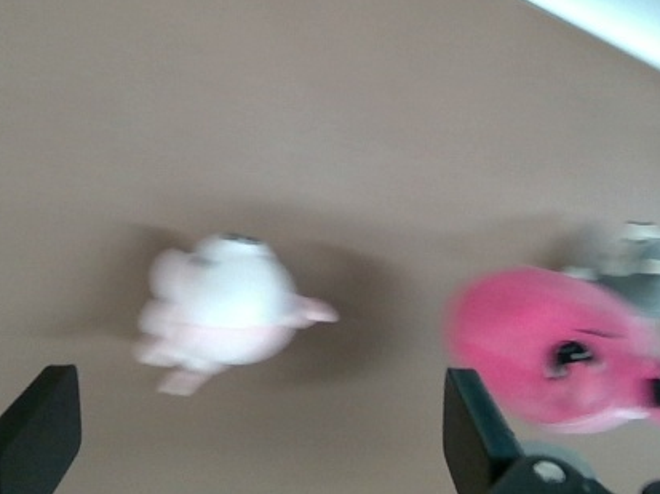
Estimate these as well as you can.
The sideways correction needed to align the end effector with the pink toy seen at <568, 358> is twenty-three centimetres to the right.
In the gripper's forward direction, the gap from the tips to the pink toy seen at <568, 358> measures thirty-four centimetres.
